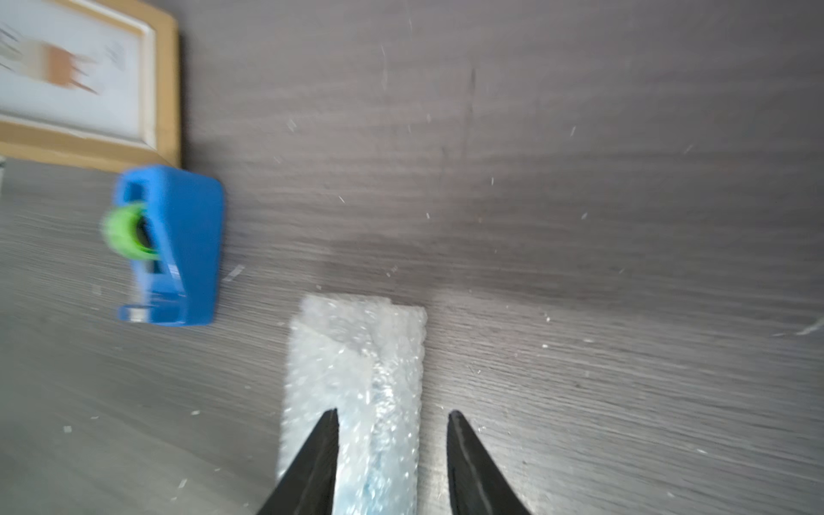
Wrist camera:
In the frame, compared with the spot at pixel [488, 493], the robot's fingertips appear higher.
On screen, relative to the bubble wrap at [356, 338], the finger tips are lower.
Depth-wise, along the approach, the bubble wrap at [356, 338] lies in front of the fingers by 6 cm.
